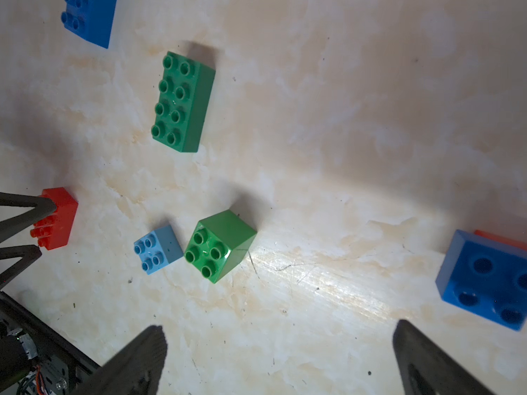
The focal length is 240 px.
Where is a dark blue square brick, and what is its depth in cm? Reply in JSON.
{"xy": [491, 278], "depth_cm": 10.9}
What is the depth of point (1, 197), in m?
0.218
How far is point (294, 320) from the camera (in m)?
0.195
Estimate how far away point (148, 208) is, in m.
0.235
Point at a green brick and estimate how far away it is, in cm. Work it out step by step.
Location: (184, 86)
Edges: (159, 98), (206, 109)
Span in the image = √((206 - 159)² + (109 - 98)²) = 48 px
Actual span ≈ 3.7 cm
Depth = focal length × actual span / span in the image = 240 × 3.7 / 48 = 18.5 cm
